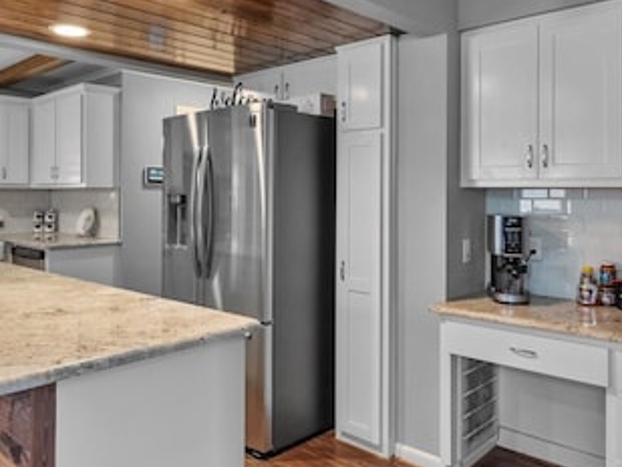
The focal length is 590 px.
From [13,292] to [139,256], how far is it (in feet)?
9.59

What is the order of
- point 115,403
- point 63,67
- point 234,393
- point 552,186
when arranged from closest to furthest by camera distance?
1. point 115,403
2. point 234,393
3. point 552,186
4. point 63,67

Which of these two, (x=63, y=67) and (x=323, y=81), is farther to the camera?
(x=63, y=67)

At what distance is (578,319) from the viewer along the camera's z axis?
263 cm

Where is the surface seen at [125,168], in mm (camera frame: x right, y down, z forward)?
(-1590, -566, 4905)

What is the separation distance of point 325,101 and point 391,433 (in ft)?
6.19

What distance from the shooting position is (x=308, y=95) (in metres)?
3.55

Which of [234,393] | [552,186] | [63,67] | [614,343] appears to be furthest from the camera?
[63,67]

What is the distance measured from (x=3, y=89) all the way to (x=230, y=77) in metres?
2.73

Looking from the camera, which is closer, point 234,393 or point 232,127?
point 234,393

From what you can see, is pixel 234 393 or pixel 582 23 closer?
pixel 234 393

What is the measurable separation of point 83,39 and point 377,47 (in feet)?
5.64

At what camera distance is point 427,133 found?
3.05m

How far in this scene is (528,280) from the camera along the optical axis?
3218 millimetres

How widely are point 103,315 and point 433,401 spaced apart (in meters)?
1.89

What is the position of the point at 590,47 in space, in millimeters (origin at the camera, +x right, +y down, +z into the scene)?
(1237, -835, 2646)

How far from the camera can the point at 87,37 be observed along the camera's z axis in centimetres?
328

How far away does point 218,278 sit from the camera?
11.1 feet

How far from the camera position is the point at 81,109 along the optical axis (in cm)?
477

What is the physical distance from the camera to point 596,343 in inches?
96.4

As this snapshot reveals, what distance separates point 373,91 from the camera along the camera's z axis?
3.17m

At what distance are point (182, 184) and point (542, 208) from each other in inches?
80.5

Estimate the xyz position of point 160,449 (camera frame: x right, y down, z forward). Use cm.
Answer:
(-40, 57, 158)
